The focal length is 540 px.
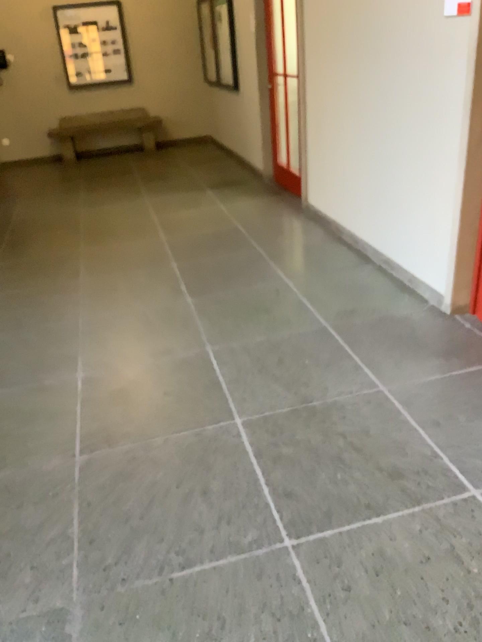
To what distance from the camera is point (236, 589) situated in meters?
1.65

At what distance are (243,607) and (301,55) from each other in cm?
440

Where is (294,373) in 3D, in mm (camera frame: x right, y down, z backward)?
(268, 297, -2688)

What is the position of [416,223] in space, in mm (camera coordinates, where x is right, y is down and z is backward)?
(1060, -545, -3238)

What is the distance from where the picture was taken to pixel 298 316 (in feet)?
10.6

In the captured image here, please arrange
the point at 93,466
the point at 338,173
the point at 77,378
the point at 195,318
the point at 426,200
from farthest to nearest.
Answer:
1. the point at 338,173
2. the point at 195,318
3. the point at 426,200
4. the point at 77,378
5. the point at 93,466

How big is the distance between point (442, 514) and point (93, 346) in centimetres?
205

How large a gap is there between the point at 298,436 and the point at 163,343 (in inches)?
44.0

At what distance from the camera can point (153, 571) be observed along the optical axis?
68.4 inches

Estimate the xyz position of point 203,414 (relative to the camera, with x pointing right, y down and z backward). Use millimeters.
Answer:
(-167, 455, -2461)

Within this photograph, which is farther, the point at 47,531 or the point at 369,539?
the point at 47,531

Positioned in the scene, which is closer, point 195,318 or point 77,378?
point 77,378

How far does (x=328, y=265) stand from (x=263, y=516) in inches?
91.3

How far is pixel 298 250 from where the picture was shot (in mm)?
4191

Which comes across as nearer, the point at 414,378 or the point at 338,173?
the point at 414,378

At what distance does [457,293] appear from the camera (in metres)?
2.99

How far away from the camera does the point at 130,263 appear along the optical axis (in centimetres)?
427

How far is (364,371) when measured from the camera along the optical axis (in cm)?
265

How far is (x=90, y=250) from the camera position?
462cm

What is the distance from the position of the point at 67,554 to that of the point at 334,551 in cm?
89

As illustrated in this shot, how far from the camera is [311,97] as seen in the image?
181 inches

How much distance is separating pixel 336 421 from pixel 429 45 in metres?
2.01

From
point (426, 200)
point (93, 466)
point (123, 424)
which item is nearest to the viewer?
point (93, 466)
